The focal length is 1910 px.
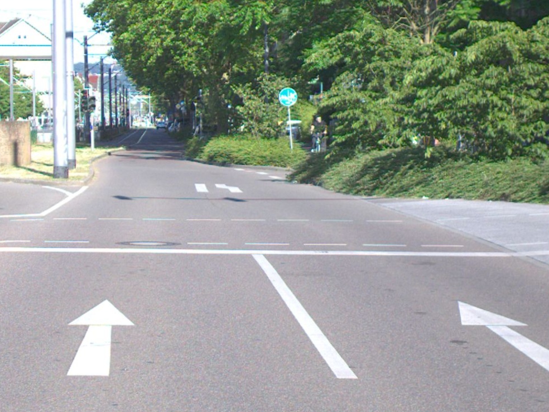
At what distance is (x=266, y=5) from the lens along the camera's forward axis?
6863cm

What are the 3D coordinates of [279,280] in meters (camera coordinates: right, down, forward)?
(0.05, 0.69, 17.97)

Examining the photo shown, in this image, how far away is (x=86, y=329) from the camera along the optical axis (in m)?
14.0

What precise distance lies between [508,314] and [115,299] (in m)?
3.24

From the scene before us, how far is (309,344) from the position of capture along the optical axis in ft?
43.3

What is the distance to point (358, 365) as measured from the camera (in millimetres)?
12091

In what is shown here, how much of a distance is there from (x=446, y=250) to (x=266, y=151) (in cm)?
4255

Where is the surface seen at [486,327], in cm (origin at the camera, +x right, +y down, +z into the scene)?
(159, 90, 1450)

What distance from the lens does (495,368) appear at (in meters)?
12.1

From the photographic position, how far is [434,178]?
37.9 m

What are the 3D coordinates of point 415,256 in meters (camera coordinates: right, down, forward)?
(1.55, 0.55, 21.17)

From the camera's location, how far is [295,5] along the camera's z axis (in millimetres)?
69941

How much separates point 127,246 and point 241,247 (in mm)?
1332

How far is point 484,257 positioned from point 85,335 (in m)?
8.63

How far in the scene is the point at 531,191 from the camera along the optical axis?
111 ft

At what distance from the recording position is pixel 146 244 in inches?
881
